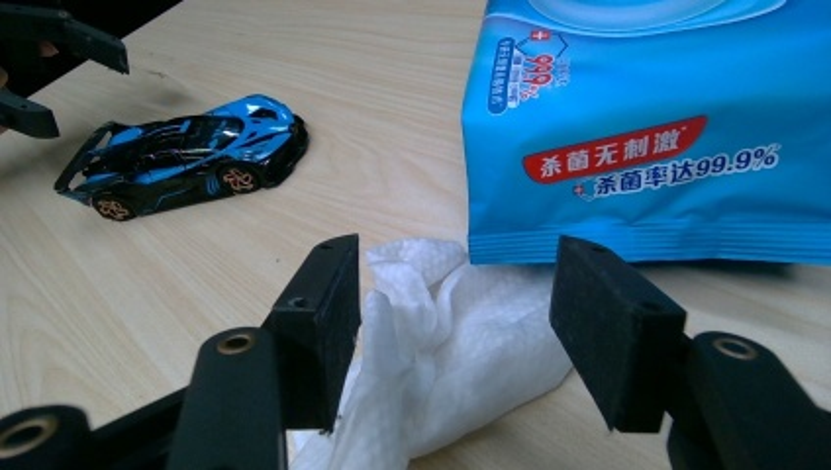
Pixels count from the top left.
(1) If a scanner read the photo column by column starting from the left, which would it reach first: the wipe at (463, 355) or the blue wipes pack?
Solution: the wipe
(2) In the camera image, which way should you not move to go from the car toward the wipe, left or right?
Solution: left
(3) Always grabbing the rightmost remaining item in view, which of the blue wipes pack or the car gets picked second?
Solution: the car
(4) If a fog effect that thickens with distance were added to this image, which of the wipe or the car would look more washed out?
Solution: the car
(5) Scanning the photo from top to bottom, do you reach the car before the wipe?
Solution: yes
